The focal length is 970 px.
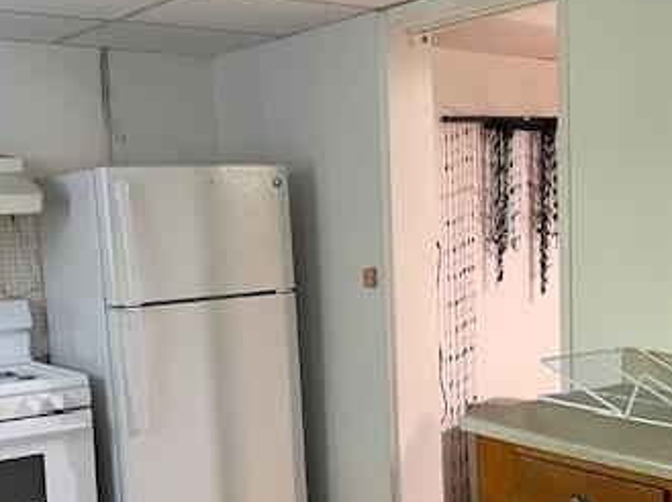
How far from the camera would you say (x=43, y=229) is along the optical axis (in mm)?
3818

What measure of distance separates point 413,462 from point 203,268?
3.41ft

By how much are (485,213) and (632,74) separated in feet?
5.98

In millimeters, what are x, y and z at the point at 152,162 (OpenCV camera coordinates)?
(-762, -365, 4181)

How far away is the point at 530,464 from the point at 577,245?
0.80 m

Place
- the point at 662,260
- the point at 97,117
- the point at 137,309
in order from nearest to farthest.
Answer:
1. the point at 662,260
2. the point at 137,309
3. the point at 97,117

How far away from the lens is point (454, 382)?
4283 mm

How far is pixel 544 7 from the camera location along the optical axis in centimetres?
342

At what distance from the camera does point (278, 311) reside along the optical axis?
3.67m

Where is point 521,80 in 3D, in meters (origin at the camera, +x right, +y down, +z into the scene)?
(0.85, -0.78, 4.49)

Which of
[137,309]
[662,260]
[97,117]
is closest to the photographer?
[662,260]

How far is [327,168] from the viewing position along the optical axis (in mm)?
3717

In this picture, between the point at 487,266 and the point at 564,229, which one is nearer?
the point at 564,229

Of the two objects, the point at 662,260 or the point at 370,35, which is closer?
the point at 662,260

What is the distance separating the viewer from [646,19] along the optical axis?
249cm

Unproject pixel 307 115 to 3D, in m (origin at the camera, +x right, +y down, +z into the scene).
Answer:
(-0.10, -0.51, 3.80)

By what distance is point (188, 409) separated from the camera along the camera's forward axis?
3.49 m

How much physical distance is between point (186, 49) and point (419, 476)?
1973 mm

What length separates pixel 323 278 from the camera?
3.80 m

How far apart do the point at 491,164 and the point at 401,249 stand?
106 cm

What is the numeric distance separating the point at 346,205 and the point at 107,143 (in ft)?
3.55

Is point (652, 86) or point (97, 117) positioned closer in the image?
point (652, 86)

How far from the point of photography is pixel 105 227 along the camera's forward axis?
11.0 feet
